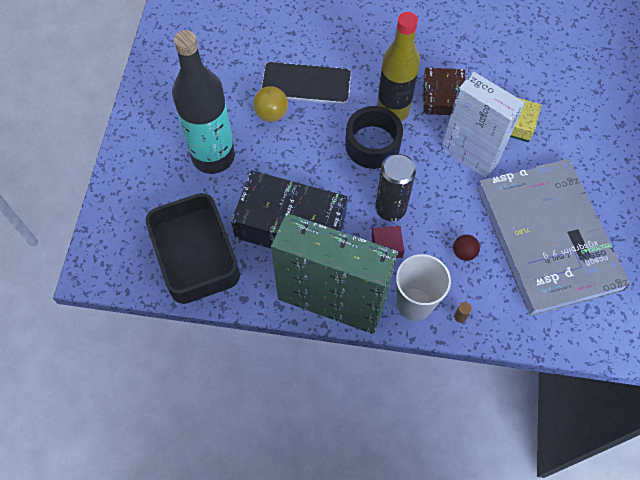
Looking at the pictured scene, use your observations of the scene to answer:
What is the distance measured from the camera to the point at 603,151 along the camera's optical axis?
1.283 m

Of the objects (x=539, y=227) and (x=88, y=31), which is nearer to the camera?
(x=539, y=227)

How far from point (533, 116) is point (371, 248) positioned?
47.5 cm

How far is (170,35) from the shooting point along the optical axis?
1.385 m

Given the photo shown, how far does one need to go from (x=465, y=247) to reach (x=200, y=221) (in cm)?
43.3

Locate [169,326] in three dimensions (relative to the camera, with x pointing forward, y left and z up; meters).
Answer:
(2.133, 0.436, -0.250)

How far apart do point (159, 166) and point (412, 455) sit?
1.136m

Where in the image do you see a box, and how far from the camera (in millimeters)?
(441, 89), 1301 millimeters

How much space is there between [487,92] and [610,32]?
1.435ft

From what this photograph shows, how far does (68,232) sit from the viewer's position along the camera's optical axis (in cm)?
225.8

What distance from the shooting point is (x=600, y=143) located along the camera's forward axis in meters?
1.289

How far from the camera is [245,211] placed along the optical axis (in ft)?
3.795

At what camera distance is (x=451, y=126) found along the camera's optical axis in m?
1.210

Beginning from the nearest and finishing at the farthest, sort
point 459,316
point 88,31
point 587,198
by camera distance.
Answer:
point 459,316 < point 587,198 < point 88,31

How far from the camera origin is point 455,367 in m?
2.087

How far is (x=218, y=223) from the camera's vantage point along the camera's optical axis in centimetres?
119.1

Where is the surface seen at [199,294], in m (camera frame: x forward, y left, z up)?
(1.148, 0.188, -0.085)

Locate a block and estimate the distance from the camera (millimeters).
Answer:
[389,238], 1179 millimeters

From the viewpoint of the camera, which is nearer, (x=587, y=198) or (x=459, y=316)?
(x=459, y=316)
